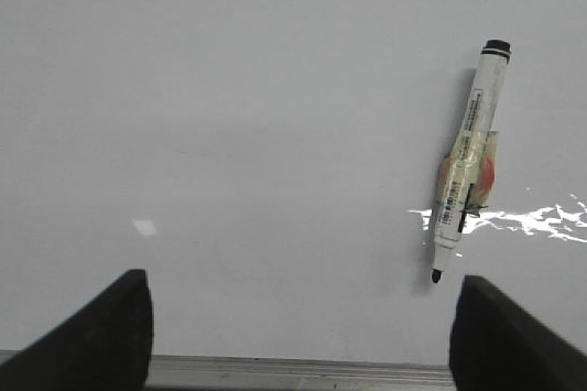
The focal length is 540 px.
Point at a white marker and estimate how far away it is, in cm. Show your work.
Location: (466, 177)
Edges: (447, 266), (497, 40)
Span in the image = √((497 − 447)² + (266 − 40)²) = 231 px
Physical span ≈ 13.2 cm
Distance from the camera = focal length × physical span ÷ span in the image = 540 × 13.2 ÷ 231 = 30.9 cm
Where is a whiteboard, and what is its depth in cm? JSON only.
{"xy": [209, 101], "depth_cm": 34.4}
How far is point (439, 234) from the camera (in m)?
0.299
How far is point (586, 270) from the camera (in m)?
0.312
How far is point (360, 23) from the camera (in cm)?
33.4
